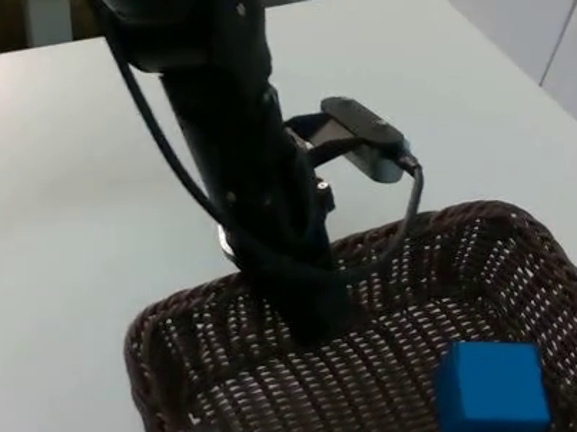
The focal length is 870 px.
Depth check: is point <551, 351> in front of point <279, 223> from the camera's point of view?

no

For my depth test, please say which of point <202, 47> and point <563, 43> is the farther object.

point <563, 43>

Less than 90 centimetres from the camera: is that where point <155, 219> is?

yes

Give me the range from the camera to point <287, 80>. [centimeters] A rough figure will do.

88

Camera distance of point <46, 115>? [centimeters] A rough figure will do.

79

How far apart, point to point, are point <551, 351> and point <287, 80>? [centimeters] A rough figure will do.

38

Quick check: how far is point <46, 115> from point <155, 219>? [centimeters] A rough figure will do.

16

